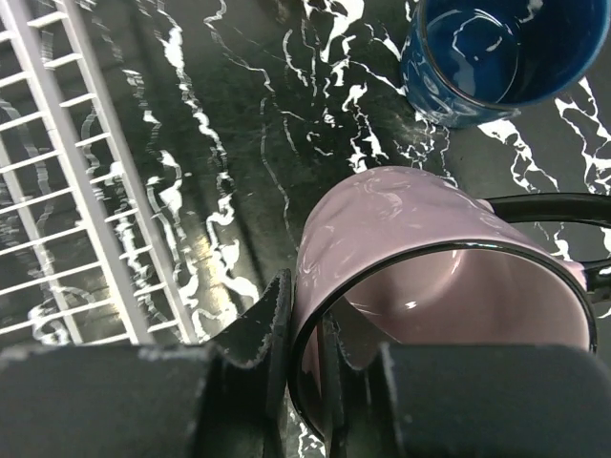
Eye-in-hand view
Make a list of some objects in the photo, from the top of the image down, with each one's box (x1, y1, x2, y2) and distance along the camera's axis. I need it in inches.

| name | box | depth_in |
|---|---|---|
| blue cup | [401, 0, 611, 128] | 10.0 |
| white wire rack | [0, 0, 197, 344] | 6.9 |

